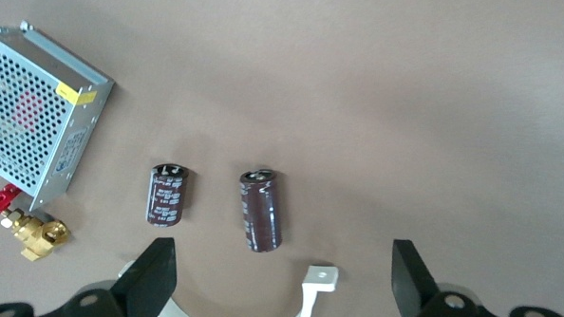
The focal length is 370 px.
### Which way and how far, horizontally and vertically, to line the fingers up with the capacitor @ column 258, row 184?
left 2.8cm / up 0.0cm

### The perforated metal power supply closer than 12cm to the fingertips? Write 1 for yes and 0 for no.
0

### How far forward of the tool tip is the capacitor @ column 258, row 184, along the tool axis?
12.6cm

